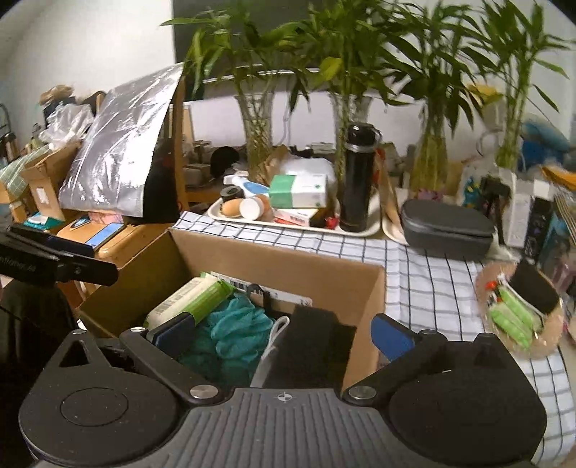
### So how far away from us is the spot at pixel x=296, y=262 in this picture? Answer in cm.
27

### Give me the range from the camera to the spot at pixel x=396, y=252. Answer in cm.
53

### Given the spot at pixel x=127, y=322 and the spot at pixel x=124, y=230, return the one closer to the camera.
spot at pixel x=127, y=322

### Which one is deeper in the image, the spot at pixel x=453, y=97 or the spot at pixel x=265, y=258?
spot at pixel x=453, y=97

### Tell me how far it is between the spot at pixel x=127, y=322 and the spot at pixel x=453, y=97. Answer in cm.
80

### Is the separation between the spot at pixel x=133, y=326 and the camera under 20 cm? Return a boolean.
False

